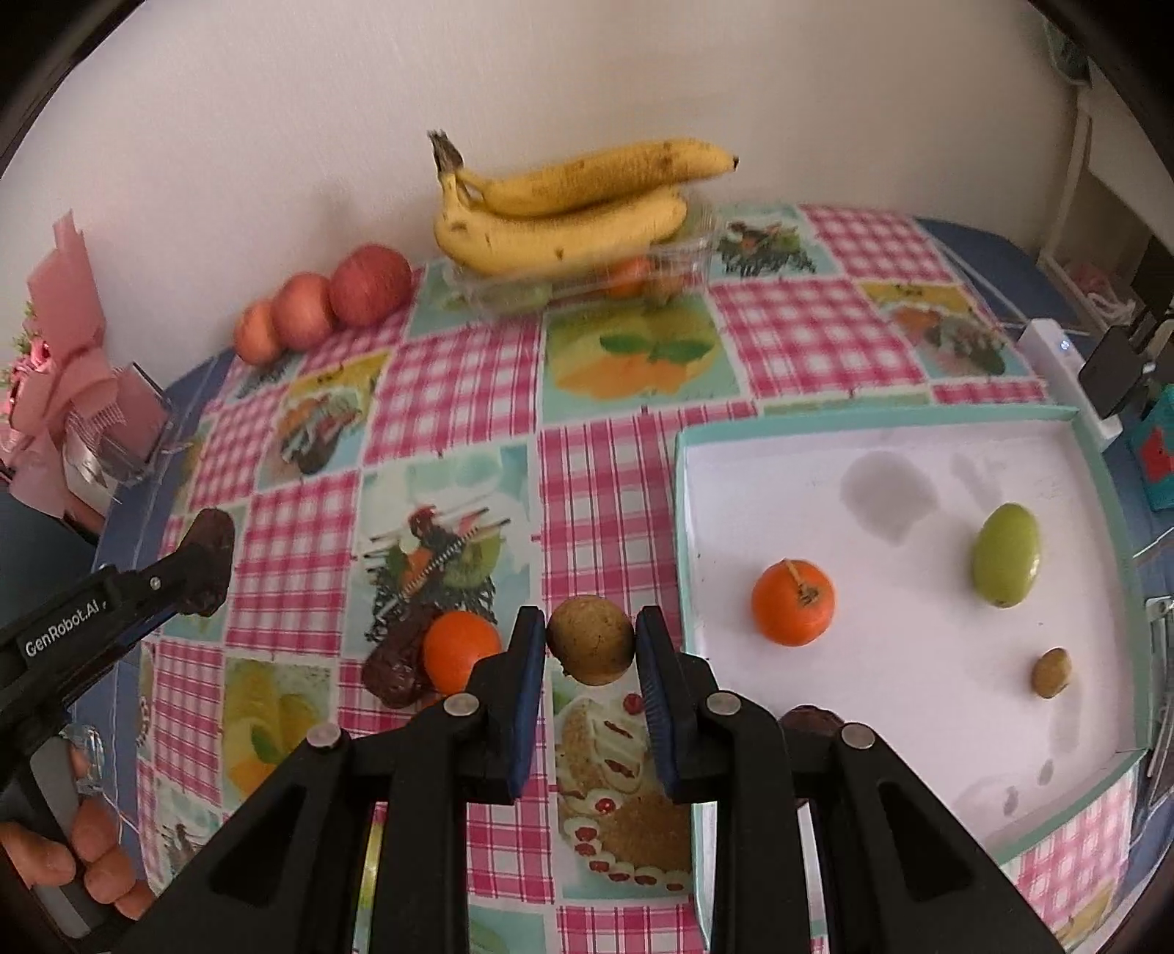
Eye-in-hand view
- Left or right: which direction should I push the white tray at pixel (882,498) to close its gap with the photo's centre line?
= left
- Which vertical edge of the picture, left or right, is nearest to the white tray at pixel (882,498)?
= right
